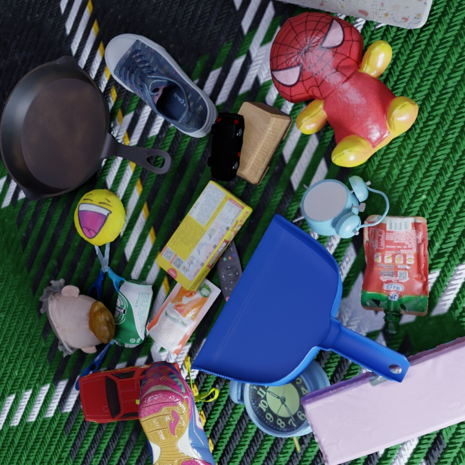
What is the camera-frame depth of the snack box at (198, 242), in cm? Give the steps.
Edge pixels: (233, 194), (174, 279)
True span across the line of sight ~ 15.2 cm
Span in pixels = sqrt((233 - 174)**2 + (279 - 194)**2) = 103 px
Focal length ~ 590 px
Distance = focal length * true span / span in pixels = 590 * 15.2 / 103 = 87.1 cm
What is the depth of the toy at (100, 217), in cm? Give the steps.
Edge pixels: (99, 189), (99, 246)
True span across the line of sight ~ 9.3 cm
Span in pixels = 246 - 189 = 57 px
Distance = focal length * true span / span in pixels = 590 * 9.3 / 57 = 96.3 cm
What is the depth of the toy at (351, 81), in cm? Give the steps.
Edge pixels: (290, 17), (366, 160)
True span across the line of sight ~ 21.2 cm
Span in pixels = sqrt((366 - 290)**2 + (160 - 17)**2) = 162 px
Distance = focal length * true span / span in pixels = 590 * 21.2 / 162 = 77.2 cm
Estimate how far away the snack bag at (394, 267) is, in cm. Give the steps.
Edge pixels: (397, 216), (393, 334)
True span across the line of sight ~ 15.2 cm
Span in pixels = sqrt((397 - 393)**2 + (334 - 216)**2) = 118 px
Distance = focal length * true span / span in pixels = 590 * 15.2 / 118 = 76.0 cm
